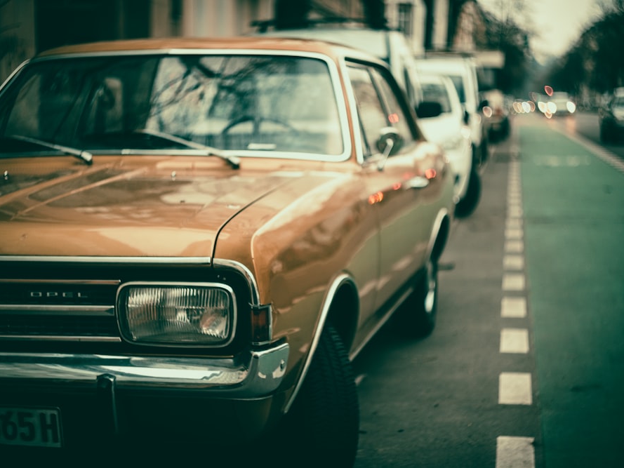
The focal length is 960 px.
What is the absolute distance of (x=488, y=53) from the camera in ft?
124

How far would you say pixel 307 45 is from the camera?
186 inches

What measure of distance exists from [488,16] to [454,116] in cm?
5555

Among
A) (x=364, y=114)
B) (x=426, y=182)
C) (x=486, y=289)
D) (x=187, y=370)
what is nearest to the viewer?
(x=187, y=370)

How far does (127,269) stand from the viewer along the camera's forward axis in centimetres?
302

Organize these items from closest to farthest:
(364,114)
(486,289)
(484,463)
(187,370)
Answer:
1. (187,370)
2. (484,463)
3. (364,114)
4. (486,289)

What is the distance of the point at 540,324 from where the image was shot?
665cm

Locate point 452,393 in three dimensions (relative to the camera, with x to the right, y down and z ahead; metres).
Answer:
(0.74, 0.85, 5.07)

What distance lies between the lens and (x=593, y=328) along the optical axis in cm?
647

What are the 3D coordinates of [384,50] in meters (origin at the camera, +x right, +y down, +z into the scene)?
(0.89, -2.23, 11.65)

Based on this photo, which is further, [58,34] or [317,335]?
[58,34]

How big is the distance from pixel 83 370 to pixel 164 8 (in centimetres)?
1364

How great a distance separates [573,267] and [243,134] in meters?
5.37

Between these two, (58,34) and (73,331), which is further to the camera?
(58,34)

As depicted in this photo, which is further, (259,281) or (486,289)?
(486,289)

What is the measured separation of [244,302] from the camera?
3.01 metres

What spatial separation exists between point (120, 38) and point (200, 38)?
32.5ft

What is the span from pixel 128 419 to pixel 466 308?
15.0 ft

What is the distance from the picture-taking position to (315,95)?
14.7ft

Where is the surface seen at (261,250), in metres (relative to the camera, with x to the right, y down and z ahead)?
(-0.16, 0.05, 3.05)

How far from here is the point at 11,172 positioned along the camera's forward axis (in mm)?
4044

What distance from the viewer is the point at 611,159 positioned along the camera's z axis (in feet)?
79.6

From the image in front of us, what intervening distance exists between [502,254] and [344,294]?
6258 mm
